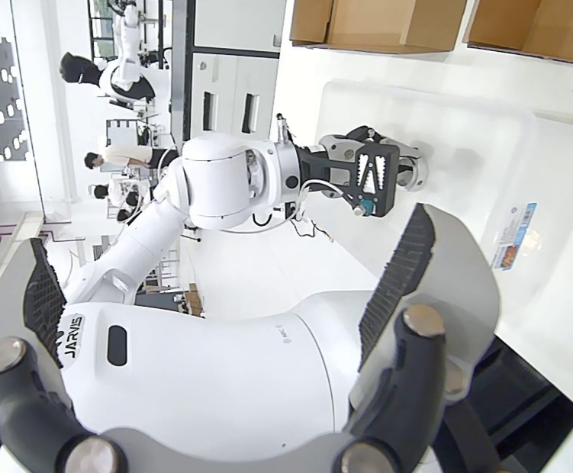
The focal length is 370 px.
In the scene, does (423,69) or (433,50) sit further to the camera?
(423,69)

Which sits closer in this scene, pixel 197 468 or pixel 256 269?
pixel 197 468

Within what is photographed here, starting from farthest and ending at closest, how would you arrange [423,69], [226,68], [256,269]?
[256,269] → [226,68] → [423,69]

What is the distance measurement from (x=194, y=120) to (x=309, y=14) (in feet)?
1.786

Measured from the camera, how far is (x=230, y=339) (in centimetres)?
49.8

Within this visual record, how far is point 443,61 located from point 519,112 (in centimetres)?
12.1

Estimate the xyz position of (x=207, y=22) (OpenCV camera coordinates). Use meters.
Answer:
(-0.226, -0.590, 0.958)

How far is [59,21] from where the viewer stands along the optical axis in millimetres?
4510

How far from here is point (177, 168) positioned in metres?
0.402

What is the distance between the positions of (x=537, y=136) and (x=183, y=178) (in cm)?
35.4

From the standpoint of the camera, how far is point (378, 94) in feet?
1.796

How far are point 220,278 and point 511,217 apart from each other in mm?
3769

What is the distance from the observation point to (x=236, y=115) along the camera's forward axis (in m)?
1.123

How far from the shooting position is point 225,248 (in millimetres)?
3762

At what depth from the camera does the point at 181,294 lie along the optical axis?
15.782 ft

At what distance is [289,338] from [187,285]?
188.00 inches

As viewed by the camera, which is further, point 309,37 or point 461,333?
point 309,37

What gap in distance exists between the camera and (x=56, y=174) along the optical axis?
17.524ft

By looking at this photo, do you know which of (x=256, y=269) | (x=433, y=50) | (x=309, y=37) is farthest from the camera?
(x=256, y=269)

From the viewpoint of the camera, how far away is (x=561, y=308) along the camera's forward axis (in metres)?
0.349

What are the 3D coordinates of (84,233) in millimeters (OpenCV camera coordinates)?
(-3440, -27, 5725)

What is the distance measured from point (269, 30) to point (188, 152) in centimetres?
83.6

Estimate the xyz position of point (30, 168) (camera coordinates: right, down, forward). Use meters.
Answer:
(-4.067, -1.060, 5.186)
